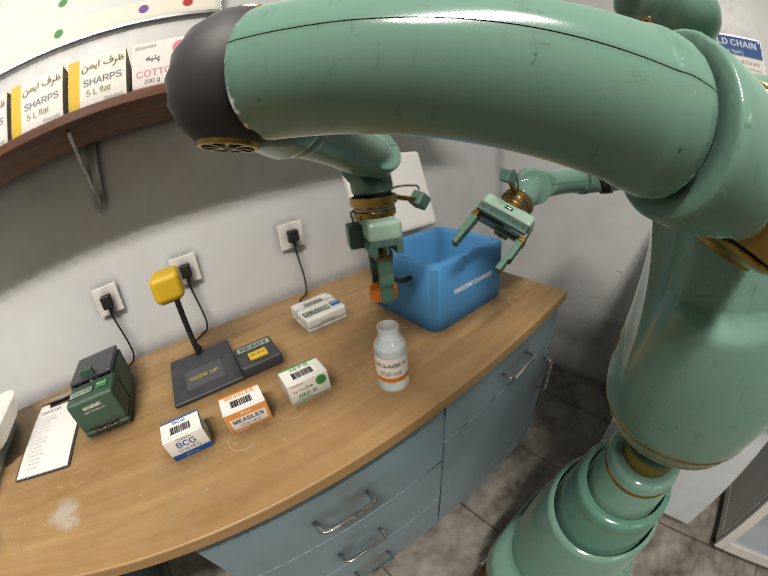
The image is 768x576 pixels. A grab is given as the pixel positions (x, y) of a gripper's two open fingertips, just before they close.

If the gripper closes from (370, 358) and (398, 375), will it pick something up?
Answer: Yes

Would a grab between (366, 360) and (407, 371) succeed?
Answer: Yes

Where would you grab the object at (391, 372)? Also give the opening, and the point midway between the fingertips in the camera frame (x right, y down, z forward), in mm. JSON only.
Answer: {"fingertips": [[366, 364], [415, 361]], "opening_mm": 88, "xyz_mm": [13, 135, 542]}

